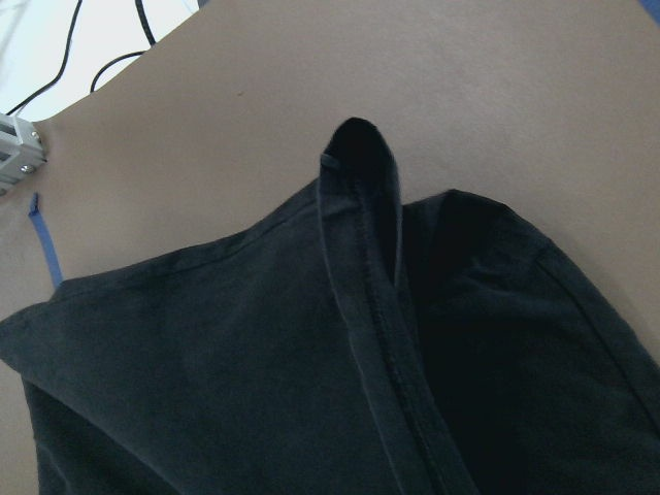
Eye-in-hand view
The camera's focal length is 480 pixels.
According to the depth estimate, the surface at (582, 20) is 25 centimetres from the camera.
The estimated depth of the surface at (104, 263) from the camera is 34 centimetres.
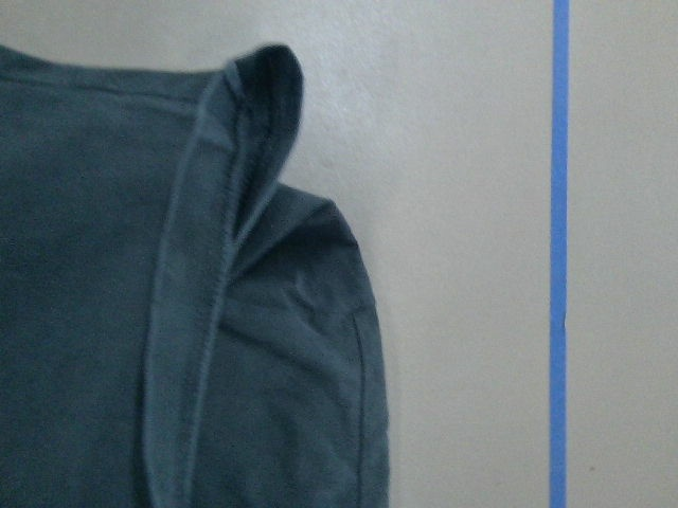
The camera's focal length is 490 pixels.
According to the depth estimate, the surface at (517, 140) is 26 centimetres from the camera.
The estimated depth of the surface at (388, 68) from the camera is 25 centimetres.
